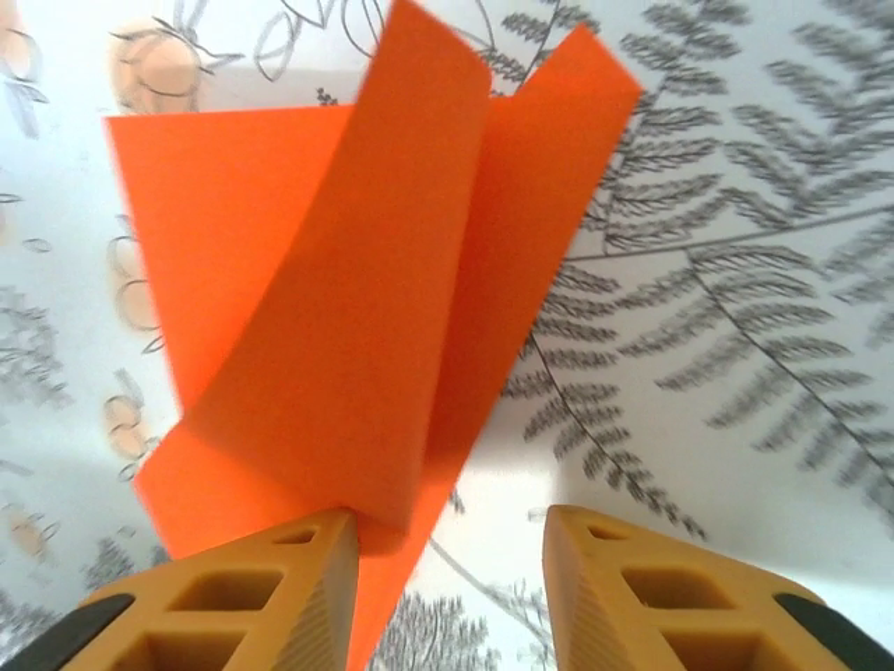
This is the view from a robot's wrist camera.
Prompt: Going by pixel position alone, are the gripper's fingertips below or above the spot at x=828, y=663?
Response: above

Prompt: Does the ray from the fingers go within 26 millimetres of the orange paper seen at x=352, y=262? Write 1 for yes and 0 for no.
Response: 0

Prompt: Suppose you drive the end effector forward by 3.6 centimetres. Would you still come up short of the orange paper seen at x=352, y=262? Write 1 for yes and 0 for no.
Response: 0

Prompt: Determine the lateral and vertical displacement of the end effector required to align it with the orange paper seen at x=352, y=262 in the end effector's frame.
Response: 16 millimetres left, 43 millimetres up

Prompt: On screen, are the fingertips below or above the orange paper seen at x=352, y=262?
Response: below

